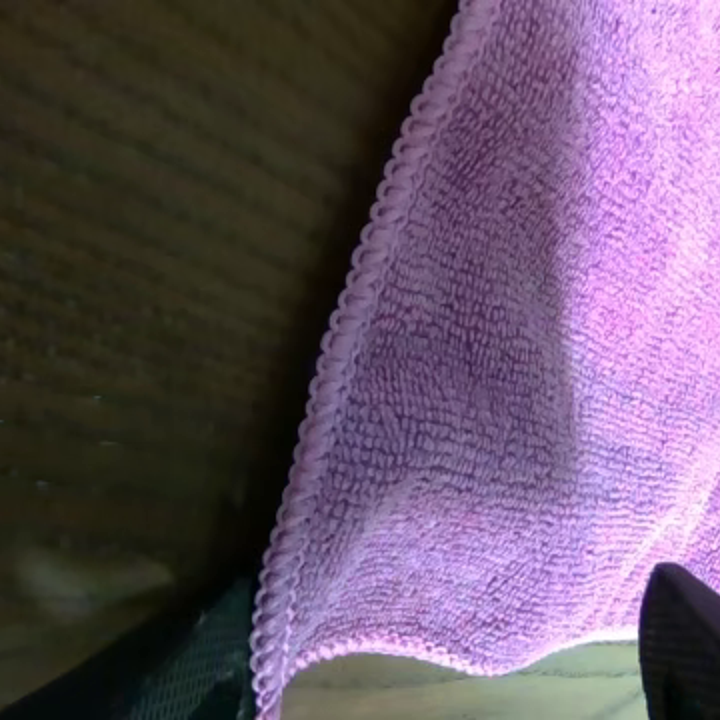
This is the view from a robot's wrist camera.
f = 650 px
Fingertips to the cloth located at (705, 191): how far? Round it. 9 centimetres
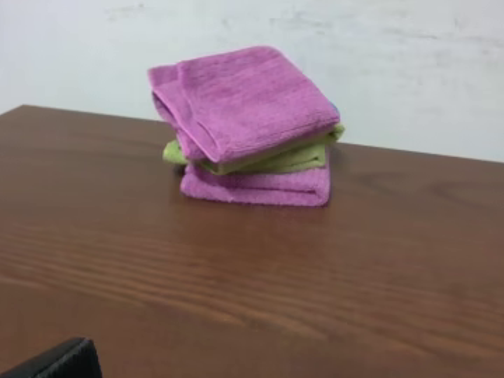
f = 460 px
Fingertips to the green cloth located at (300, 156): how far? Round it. 40 centimetres
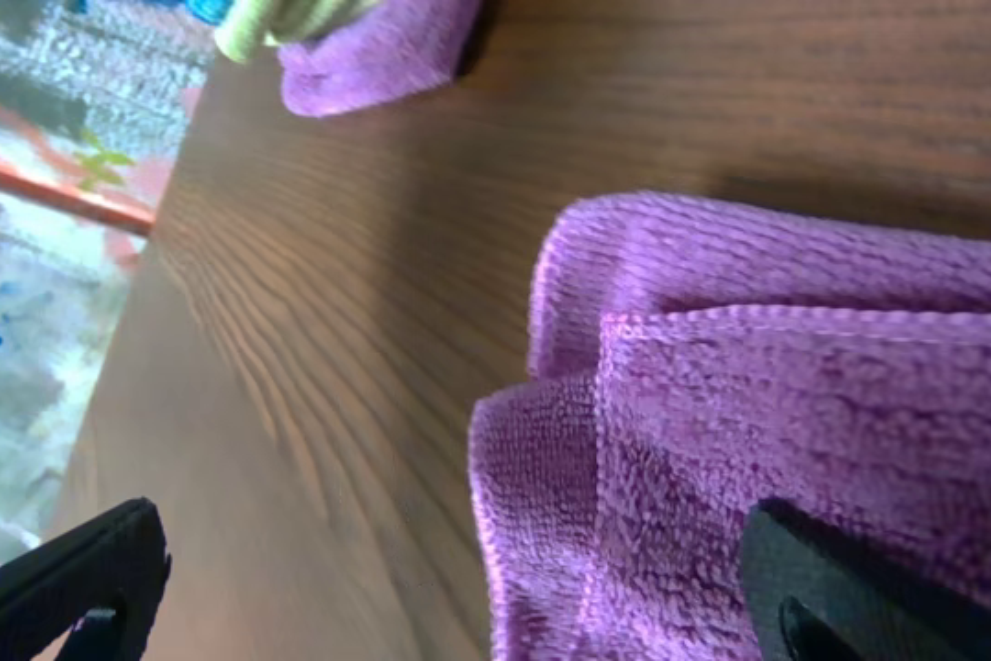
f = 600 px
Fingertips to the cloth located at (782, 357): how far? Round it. 6 centimetres
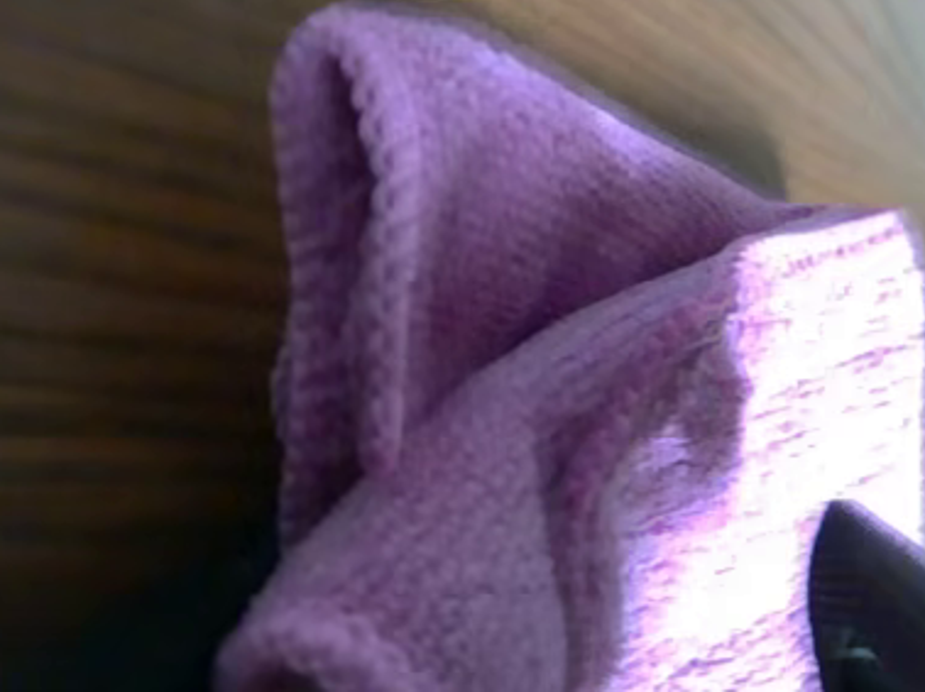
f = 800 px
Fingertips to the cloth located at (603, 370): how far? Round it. 2 centimetres
